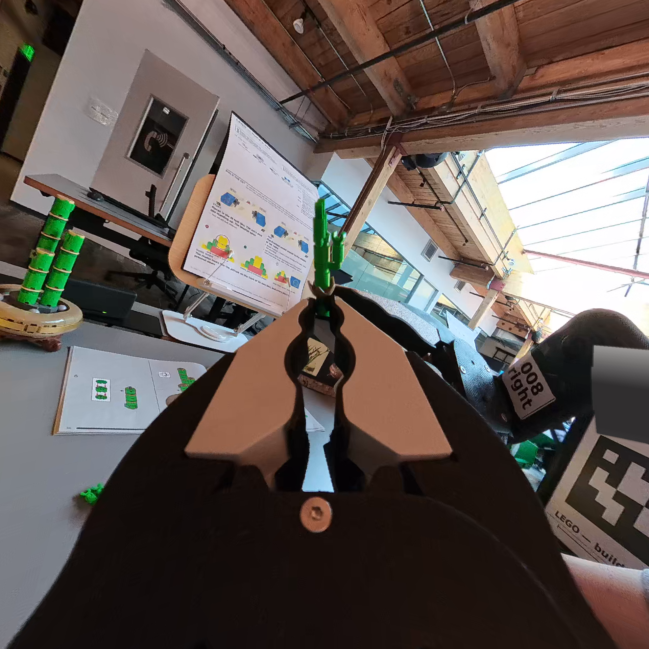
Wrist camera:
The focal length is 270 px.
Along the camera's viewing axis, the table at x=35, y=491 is 0.211 metres out.
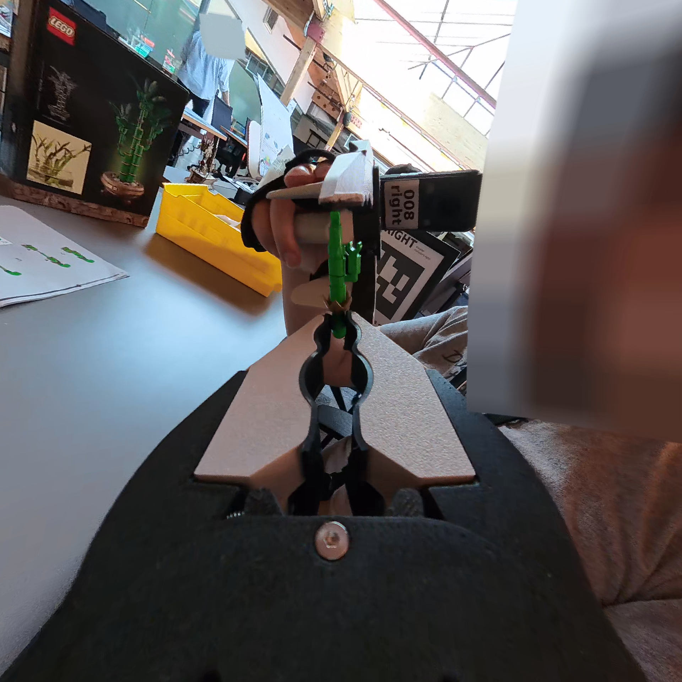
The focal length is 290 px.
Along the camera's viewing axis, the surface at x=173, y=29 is 4.394 metres out.
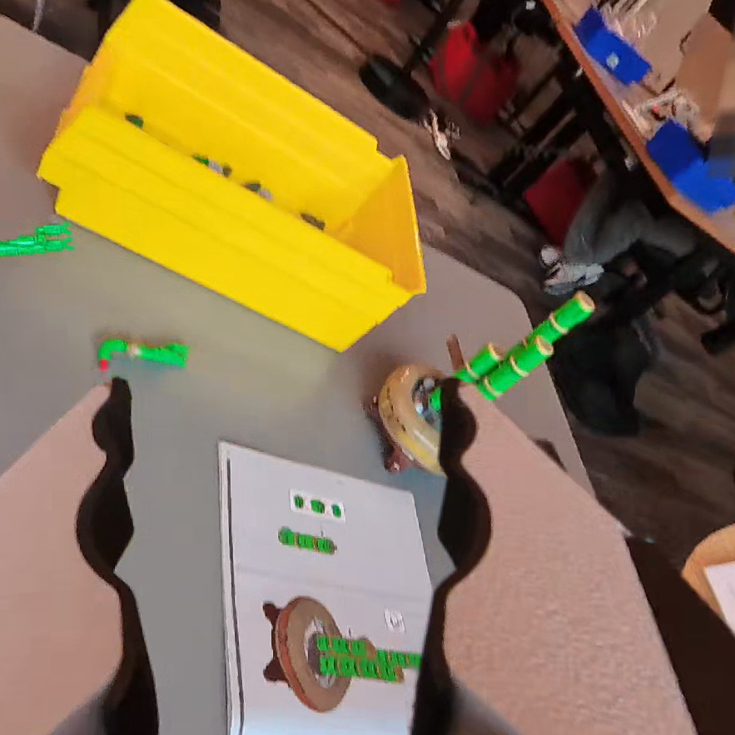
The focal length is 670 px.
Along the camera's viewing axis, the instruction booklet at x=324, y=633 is 0.408 metres out.
